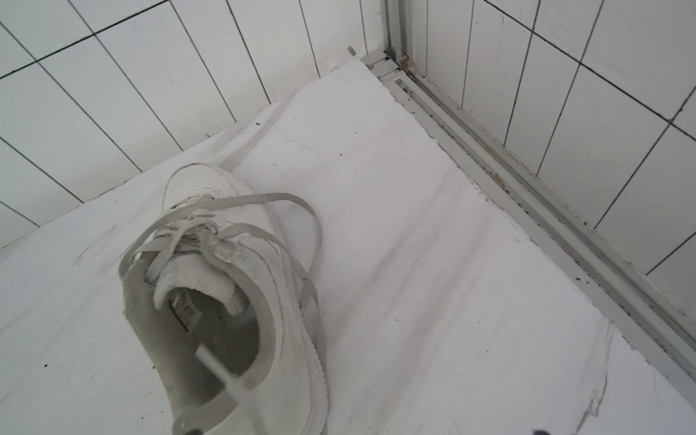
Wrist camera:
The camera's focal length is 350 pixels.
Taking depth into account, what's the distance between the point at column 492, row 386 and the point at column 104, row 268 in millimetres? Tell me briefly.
Close to 405 mm.
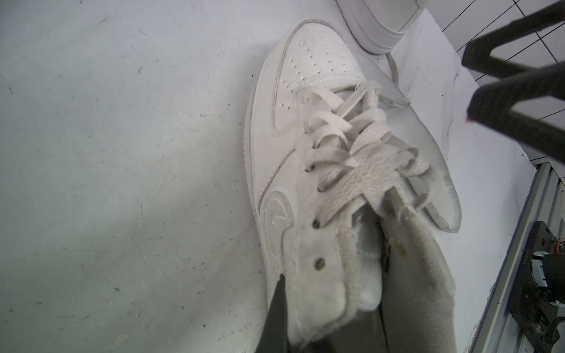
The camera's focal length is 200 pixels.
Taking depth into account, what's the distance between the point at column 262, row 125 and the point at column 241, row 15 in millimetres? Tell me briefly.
Close to 164 mm.
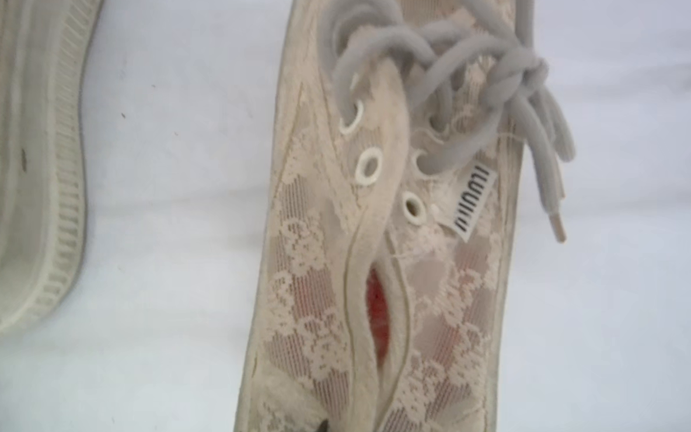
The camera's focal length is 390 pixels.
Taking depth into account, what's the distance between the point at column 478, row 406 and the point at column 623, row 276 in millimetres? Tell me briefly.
Close to 106 mm.
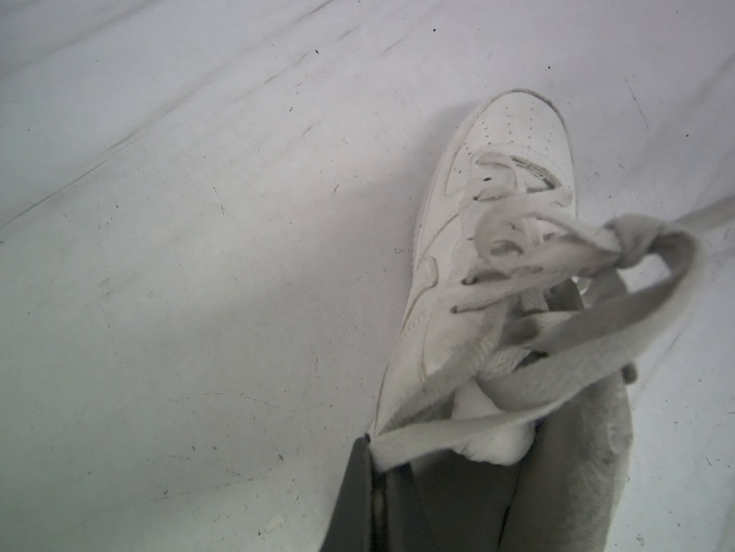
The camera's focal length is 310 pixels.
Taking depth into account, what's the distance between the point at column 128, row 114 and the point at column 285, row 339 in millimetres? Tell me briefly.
Close to 174 mm.
